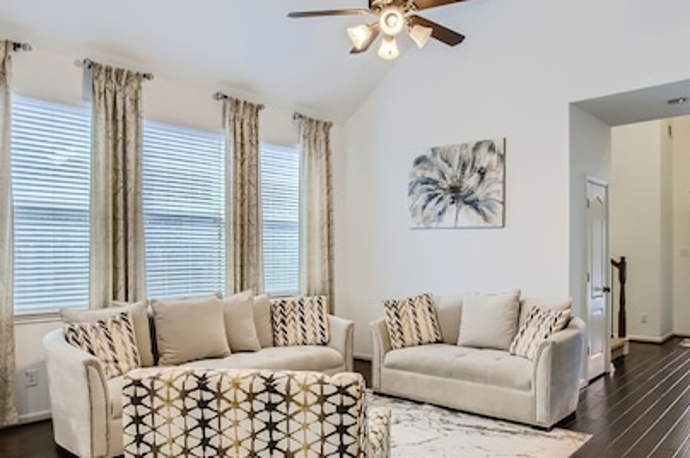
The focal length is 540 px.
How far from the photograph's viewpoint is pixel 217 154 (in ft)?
18.0

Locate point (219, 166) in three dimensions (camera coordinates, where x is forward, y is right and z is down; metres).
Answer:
(5.48, -1.26, -0.62)

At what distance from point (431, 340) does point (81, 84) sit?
12.3 feet

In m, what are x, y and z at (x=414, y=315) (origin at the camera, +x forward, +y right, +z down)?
(5.01, 0.66, 0.82)

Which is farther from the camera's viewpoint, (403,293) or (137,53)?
(403,293)

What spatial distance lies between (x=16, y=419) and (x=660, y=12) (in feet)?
19.5

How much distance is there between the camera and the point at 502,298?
4.76m

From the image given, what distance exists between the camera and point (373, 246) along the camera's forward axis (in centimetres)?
644

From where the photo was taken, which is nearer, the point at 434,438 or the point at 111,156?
the point at 434,438

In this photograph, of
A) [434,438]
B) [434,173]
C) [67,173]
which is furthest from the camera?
[434,173]

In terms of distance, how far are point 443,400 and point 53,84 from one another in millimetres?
4031

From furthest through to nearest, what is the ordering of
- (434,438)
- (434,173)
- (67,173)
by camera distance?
(434,173), (67,173), (434,438)

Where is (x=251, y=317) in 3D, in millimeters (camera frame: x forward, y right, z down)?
(4662, -811, 776)

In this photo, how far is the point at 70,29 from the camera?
169 inches

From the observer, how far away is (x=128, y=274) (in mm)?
4571

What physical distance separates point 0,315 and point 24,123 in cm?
146

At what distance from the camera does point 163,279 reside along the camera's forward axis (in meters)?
4.99

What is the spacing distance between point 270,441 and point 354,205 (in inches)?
204

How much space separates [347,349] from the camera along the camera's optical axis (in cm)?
489

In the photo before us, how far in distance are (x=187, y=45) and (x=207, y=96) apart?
23.8 inches

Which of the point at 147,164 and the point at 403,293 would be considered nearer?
the point at 147,164

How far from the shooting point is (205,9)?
184 inches

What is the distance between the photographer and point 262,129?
233 inches
